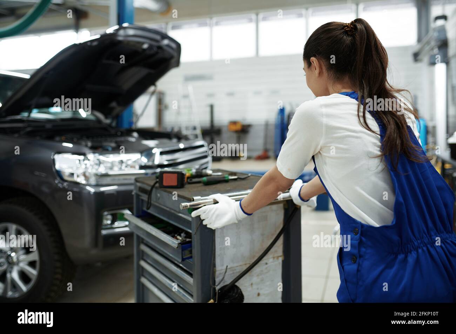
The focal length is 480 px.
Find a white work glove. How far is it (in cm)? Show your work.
Position in the image: (220, 212)
Opposite edges: (191, 215), (249, 215)
Span in pixels = 249 − 191 = 58 px
Real span ≈ 21.5 cm
Distance from the camera = focal length × real span / span in pixels = 480 × 21.5 / 58 = 177.9 cm
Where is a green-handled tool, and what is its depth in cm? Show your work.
Position in the image: (215, 179)
Opposite edges: (187, 182), (250, 175)
Span in pixels = √((250 − 187)² + (182 − 175)²) = 63 px
Real span ≈ 28.7 cm
Distance from the camera = focal length × real span / span in pixels = 480 × 28.7 / 63 = 218.7 cm
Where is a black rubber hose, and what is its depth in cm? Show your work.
Position in the image: (258, 258)
Opposite edges: (220, 297), (297, 207)
Span in pixels = √((297 − 220)² + (297 − 207)²) = 118 px
Real span ≈ 47.4 cm
Distance from the camera = focal length × real span / span in pixels = 480 × 47.4 / 118 = 192.8 cm
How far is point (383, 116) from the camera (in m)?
1.58
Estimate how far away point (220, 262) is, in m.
1.86
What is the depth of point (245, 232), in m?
1.91
